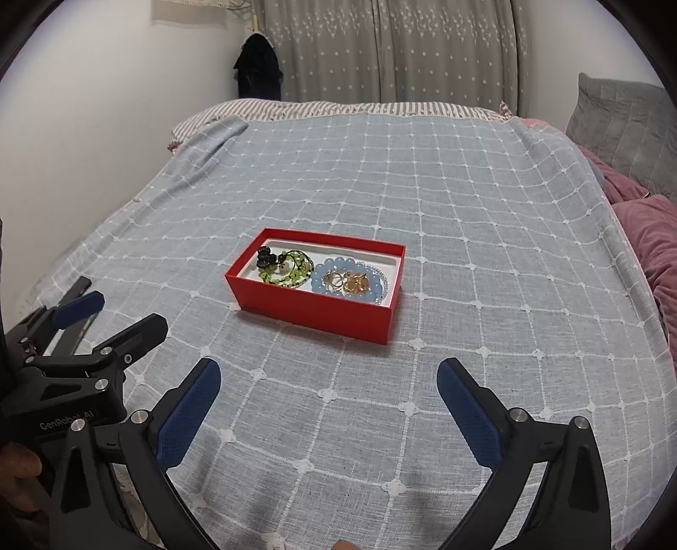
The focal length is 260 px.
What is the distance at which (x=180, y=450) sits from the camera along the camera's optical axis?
63 mm

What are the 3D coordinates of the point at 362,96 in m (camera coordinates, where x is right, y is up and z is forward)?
(0.289, 1.727, 1.909)

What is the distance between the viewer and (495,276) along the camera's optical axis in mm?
301

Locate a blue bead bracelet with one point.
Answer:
[352,280]

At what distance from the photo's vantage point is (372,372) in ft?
0.746

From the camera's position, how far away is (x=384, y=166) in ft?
2.086

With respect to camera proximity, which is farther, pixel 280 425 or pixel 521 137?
pixel 521 137

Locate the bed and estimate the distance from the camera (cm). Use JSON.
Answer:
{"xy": [465, 202], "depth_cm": 47.5}

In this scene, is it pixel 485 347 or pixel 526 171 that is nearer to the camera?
pixel 485 347

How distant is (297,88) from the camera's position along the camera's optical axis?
6.813 ft

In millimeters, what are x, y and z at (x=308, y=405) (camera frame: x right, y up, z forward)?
(-20, -105, 209)

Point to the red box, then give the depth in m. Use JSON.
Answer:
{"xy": [312, 313], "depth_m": 0.255}

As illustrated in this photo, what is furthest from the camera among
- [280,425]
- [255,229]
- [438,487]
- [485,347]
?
[255,229]

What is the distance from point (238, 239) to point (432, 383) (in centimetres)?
36.7

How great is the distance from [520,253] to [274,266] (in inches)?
14.55

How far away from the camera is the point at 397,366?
0.751ft

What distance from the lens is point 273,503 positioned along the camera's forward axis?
14.1cm

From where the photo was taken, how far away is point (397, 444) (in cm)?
17.3

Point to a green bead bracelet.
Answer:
[289, 270]

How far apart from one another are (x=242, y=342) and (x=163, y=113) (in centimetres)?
212.3

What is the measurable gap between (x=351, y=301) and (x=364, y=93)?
2437 millimetres
